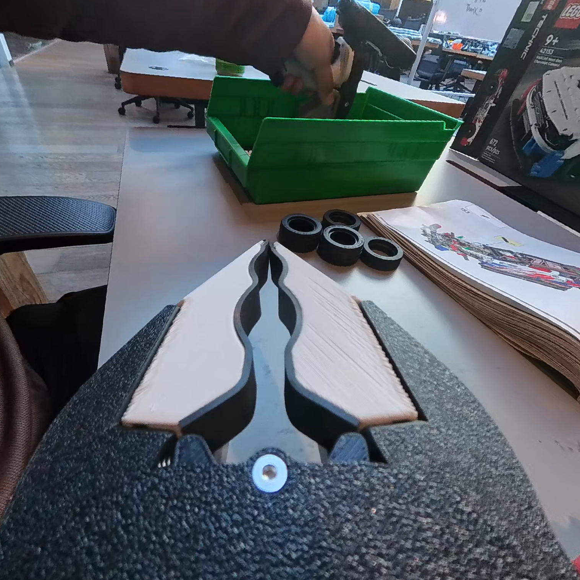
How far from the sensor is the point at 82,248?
1.28 m

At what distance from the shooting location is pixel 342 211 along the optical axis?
365mm

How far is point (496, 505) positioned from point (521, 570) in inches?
0.40

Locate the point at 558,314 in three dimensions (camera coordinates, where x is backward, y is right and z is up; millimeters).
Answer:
(-242, 197, -16)

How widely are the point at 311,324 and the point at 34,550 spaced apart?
6.9cm

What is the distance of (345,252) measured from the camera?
11.69 inches

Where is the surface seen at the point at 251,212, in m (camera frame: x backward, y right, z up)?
(-0.359, -0.047, 0.094)

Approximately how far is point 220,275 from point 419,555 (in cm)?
8.8

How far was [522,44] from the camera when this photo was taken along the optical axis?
53.1 cm

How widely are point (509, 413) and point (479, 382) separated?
0.02 metres

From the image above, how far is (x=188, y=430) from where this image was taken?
63mm

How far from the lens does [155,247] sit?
0.938 feet

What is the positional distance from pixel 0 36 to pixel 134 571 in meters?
5.68

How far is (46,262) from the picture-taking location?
46.25 inches

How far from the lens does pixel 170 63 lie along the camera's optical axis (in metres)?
0.59

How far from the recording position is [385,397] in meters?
0.07

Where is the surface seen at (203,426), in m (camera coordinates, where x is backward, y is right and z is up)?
(-0.065, -0.019, -0.028)

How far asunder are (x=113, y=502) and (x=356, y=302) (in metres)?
0.08
